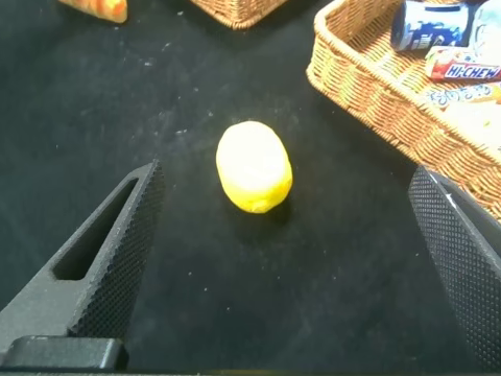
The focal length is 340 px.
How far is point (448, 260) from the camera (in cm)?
10.3
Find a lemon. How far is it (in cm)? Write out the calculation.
Position in the image: (255, 166)
Edge pixels: (240, 122), (267, 211)
Apparent size = √((267 - 240)² + (211 - 122)²) = 93 px
Physical size ≈ 8.1 cm
Depth = focal length · physical size / apparent size = 340 · 8.1 / 93 = 29.6 cm
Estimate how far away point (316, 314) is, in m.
0.273
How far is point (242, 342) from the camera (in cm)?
26.5
